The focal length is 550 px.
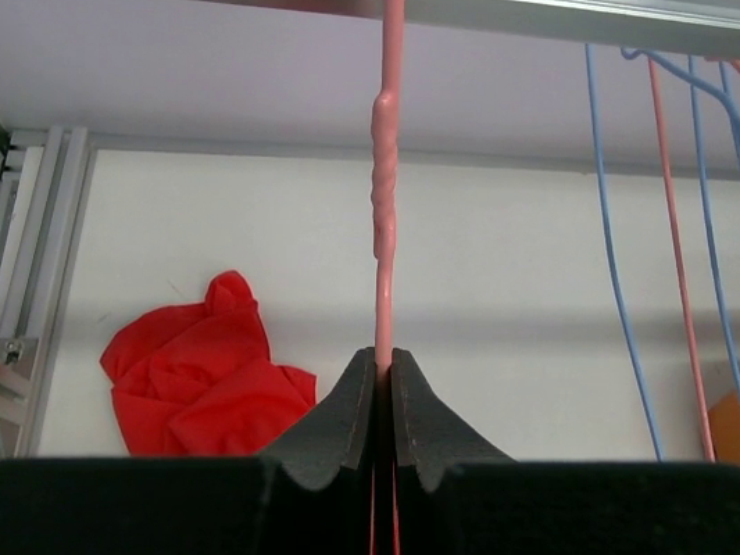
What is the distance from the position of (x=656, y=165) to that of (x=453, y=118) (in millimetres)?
330

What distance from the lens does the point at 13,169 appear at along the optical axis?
63.3cm

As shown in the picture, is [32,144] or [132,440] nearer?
[132,440]

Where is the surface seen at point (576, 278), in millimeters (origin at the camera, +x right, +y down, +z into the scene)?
(258, 1, 670)

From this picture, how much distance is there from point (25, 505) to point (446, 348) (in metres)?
0.583

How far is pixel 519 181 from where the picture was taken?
2.372 ft

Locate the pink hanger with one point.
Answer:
(385, 165)

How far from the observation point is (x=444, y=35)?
0.565m

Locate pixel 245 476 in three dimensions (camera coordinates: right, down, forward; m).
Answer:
(-0.008, 0.012, 0.034)

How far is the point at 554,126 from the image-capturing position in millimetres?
699

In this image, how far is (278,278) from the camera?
2.000ft

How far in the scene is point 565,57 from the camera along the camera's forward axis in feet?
1.966

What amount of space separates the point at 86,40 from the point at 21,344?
11.74 inches

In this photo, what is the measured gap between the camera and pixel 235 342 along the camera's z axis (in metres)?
0.538

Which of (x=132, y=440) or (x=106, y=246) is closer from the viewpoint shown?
(x=132, y=440)

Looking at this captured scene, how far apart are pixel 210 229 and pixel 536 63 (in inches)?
16.12

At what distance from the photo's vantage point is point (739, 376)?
0.607m

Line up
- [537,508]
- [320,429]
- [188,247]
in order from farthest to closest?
[188,247] > [320,429] > [537,508]
